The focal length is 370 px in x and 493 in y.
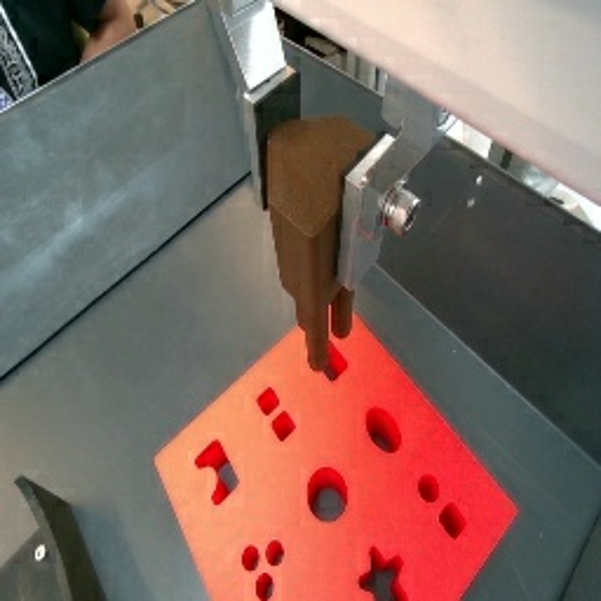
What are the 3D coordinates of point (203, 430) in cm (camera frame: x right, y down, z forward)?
(-8.7, 9.4, 35.2)

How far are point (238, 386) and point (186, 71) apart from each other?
0.332 m

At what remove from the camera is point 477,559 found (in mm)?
285

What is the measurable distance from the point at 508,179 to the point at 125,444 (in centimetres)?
43.4

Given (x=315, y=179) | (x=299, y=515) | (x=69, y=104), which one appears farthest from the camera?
(x=69, y=104)

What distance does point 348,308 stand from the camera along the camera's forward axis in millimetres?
183

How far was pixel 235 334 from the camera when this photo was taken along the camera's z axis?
45.6 cm

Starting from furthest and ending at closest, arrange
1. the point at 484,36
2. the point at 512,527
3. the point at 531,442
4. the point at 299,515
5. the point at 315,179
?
the point at 531,442 > the point at 512,527 > the point at 299,515 > the point at 315,179 > the point at 484,36

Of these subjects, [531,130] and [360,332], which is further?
[360,332]

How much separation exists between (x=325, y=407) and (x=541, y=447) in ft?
0.732

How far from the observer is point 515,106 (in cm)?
6.1

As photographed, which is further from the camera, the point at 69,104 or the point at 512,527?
the point at 69,104

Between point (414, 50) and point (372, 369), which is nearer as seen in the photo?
point (414, 50)

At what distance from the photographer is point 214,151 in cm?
55.2

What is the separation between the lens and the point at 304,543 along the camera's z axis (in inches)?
11.82

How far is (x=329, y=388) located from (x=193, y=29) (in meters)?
0.388

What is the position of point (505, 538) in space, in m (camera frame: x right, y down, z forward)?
(0.195, 0.165, 0.333)

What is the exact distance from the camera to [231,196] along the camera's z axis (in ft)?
1.875

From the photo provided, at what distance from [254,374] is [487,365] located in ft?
0.855

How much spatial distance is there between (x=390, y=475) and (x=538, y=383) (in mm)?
181

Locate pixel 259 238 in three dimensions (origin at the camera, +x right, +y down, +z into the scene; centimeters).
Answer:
(-4.9, -6.7, 52.7)

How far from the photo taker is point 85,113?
1.429ft

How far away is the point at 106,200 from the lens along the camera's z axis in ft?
1.575
